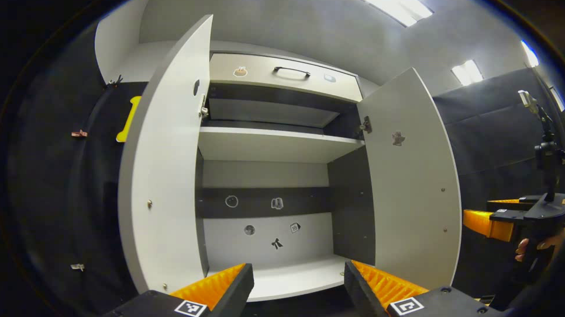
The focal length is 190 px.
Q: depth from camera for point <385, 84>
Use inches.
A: It's about 17.7 inches away.
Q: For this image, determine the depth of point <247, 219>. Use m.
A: Its depth is about 0.615 meters.
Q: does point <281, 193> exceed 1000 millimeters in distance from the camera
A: no
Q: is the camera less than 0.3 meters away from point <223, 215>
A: no
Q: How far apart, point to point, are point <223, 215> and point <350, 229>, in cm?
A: Approximately 44.7 centimeters.
